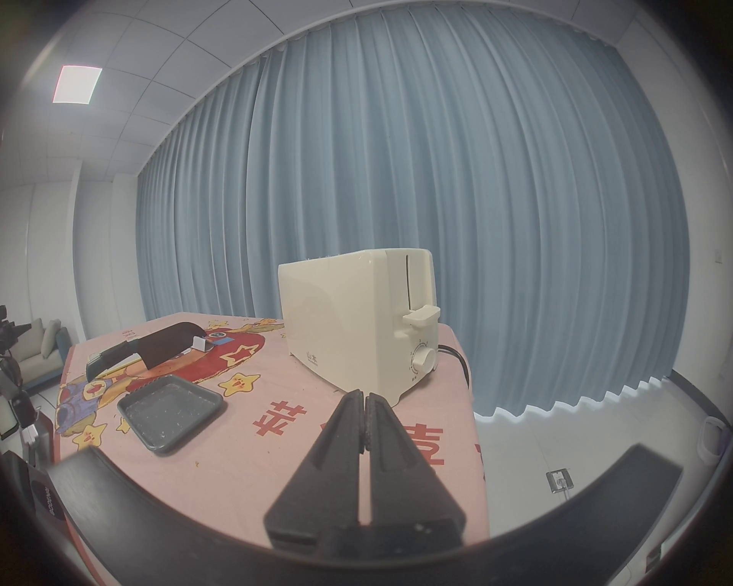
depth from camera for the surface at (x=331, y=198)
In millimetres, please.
905 mm
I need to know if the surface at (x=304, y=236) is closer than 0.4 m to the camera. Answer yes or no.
no
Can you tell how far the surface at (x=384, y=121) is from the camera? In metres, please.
0.81 m
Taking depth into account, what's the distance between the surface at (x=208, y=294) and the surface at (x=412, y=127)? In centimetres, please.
183 cm
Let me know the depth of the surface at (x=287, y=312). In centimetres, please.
29 cm
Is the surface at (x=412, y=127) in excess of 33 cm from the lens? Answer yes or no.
yes
